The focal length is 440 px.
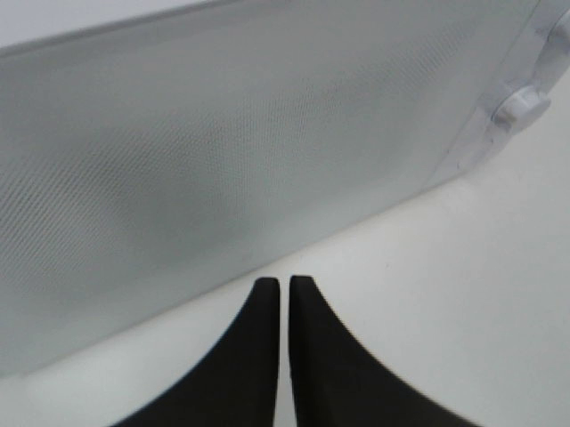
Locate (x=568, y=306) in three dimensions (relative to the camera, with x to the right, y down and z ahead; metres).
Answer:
(0.201, 0.079, 0.313)

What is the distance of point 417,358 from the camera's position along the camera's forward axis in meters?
0.294

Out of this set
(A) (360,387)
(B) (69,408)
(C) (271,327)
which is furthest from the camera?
(B) (69,408)

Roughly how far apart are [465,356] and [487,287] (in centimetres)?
5.4

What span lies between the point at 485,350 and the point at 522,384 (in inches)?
1.11

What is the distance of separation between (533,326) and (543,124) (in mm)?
189

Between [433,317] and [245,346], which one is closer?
[245,346]

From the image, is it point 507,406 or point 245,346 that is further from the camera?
point 507,406

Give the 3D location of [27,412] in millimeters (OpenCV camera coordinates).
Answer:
(-146, 125, 253)

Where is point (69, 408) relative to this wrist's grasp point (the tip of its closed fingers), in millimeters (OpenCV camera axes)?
(-123, 92, 136)

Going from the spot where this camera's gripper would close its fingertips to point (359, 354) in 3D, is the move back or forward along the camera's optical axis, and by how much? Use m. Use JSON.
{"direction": "back", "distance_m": 0.040}

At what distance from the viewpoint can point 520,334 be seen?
0.303 metres

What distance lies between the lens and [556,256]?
33.2 cm

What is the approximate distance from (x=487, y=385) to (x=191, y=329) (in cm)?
19.4

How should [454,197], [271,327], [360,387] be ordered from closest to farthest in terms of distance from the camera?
[360,387] < [271,327] < [454,197]

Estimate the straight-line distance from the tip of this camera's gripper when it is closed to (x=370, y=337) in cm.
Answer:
20.1

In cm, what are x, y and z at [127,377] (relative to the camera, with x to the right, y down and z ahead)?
(-9.3, 11.0, 26.6)

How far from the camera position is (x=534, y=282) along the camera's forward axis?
0.322m

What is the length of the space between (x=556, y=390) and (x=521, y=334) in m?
0.038

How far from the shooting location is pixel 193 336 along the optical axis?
27.7 centimetres

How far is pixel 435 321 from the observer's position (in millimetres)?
307

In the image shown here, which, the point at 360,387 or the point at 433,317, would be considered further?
the point at 433,317

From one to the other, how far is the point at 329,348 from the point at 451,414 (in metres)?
0.025

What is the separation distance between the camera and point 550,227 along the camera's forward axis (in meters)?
0.345

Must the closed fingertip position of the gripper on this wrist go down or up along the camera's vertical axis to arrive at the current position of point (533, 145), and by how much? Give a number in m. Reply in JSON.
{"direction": "up", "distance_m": 0.074}

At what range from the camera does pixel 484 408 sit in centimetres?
27.9

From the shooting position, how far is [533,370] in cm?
29.1
